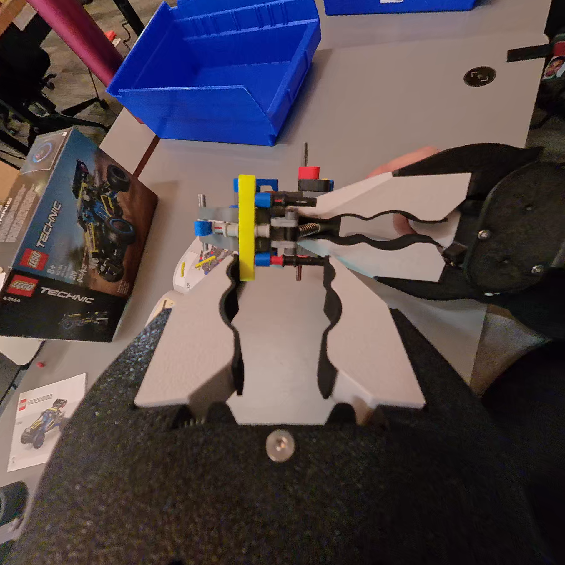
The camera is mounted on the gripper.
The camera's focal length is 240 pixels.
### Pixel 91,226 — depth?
That's 32 centimeters.

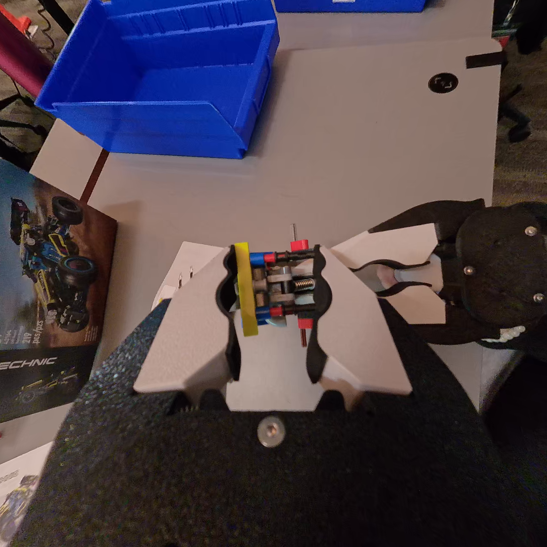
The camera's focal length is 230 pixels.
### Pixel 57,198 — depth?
That's 28 centimeters.

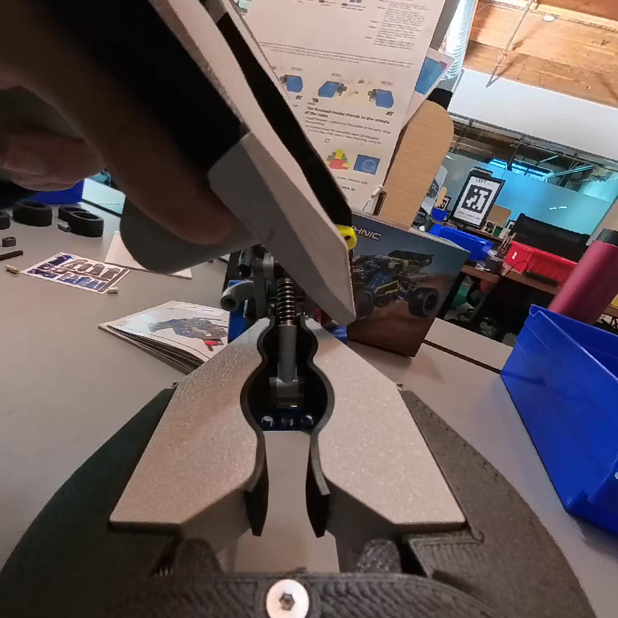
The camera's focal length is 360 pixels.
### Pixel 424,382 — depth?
That's 42 centimeters.

